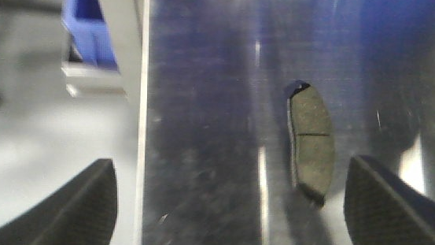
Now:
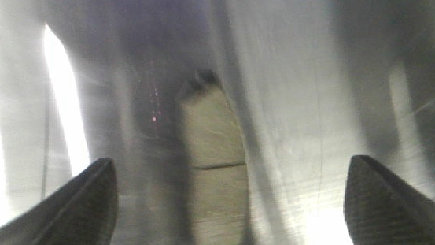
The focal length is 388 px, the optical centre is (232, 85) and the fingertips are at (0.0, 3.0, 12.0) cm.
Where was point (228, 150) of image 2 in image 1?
[320, 125]
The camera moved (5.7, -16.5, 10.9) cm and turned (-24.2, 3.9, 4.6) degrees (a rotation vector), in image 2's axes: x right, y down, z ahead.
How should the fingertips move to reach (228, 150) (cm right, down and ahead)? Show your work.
In image 1: (320, 125)
Lens distortion: small
With the camera's turn undone = (320, 125) rotated by (24.2, -3.9, -4.6) degrees = (292, -49)
Shift in y = -49 - 150 = -199 px
Pixels from centre = -49 - 85 = -134 px
Depth = (focal length · move down - pixels from centre · move ahead) / shift = (388 · (-16.5) - (-134) · 10.9) / (-199) = (-6402 - (-1460.6)) / (-199) = -4941.4 / (-199) = 24.8 cm
Right of the camera = (x - centre x) · depth / focal length = (228 - 232) · 24.8 / 388 = -0.3 cm
Down from the camera = (y - centre y) · depth / focal length = (150 - 85) · 24.8 / 388 = 4.2 cm
From the fingertips = (right, down, depth) - fingertips = (-0.3, 4.2, 24.8) - (0.0, 3.0, 12.0) = (-0.3, 1.2, 12.8) cm
Between the fingers? no
